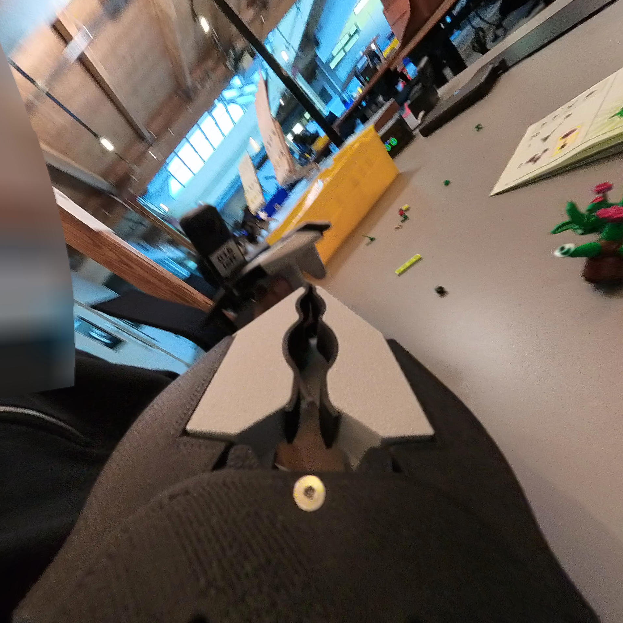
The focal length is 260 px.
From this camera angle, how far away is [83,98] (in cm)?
345.7

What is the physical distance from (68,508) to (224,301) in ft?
2.980

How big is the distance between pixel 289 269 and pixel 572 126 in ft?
0.890

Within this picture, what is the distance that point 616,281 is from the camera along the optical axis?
5.64 inches

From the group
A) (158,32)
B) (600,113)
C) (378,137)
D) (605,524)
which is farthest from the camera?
(158,32)

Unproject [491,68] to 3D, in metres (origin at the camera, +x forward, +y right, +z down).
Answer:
(0.438, 0.298, -0.403)

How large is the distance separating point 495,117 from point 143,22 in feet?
17.148

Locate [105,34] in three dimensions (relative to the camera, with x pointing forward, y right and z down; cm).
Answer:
(310.4, -243.5, -326.7)

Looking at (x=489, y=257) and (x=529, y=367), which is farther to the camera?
(x=489, y=257)

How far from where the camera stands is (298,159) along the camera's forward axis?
4.580 metres

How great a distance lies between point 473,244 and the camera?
245 mm

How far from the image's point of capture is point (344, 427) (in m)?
0.070

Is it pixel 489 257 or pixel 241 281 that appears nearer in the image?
pixel 489 257

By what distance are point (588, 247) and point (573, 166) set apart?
0.419 ft

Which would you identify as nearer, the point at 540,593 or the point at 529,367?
the point at 540,593

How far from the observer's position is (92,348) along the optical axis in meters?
3.902

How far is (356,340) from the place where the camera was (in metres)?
0.094

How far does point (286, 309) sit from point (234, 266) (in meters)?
0.245

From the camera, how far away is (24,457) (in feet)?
0.623

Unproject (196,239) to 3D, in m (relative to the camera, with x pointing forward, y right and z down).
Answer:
(0.296, -0.130, -0.081)

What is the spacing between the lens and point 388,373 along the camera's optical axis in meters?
0.081

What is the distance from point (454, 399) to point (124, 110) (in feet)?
18.884

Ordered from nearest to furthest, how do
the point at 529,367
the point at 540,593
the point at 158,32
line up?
the point at 540,593 < the point at 529,367 < the point at 158,32
